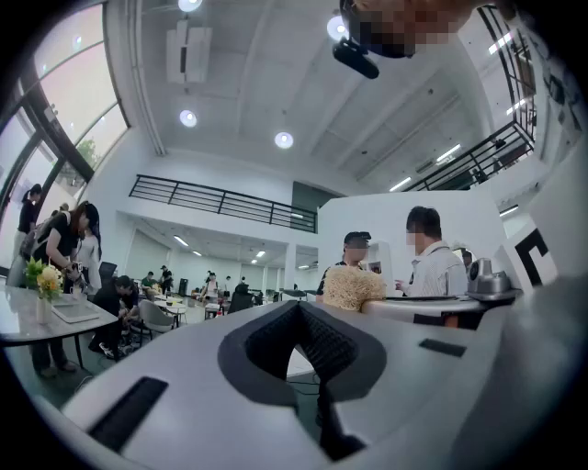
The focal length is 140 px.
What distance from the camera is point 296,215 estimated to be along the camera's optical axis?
4.542 m

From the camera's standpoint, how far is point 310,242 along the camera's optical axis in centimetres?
420.5

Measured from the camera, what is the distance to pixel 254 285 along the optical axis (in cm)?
661.2

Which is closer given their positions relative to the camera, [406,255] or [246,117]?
[406,255]

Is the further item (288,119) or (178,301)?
(288,119)

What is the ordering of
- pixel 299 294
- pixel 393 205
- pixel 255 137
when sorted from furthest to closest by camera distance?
1. pixel 255 137
2. pixel 299 294
3. pixel 393 205

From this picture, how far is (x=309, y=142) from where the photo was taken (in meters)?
4.354

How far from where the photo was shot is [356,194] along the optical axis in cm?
579.0

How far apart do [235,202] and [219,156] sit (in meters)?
1.669

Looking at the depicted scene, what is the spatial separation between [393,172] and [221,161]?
695.3 cm

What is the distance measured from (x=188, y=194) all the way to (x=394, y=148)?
7.096 metres

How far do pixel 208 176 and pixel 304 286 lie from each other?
6.389 m

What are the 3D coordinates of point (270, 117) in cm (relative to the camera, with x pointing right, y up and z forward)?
(-74.6, 353.3, 346.4)

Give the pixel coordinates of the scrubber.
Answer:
(351, 286)

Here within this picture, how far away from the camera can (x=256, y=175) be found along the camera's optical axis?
4335mm

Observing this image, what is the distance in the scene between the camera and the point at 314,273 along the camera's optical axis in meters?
7.177

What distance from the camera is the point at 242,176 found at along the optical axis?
409.8 centimetres

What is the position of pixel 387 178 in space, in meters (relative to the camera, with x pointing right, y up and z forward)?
(4.377, 2.638, 5.643)
